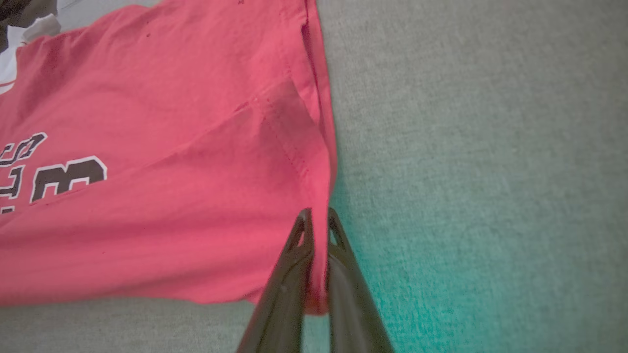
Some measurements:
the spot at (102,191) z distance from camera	14.0 cm
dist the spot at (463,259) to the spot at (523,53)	10.3 cm
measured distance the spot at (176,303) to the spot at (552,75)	21.4 cm
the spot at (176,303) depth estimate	12.4 cm
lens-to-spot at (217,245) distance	12.0 cm
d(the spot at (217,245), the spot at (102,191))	8.5 cm
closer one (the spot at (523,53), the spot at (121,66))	the spot at (523,53)
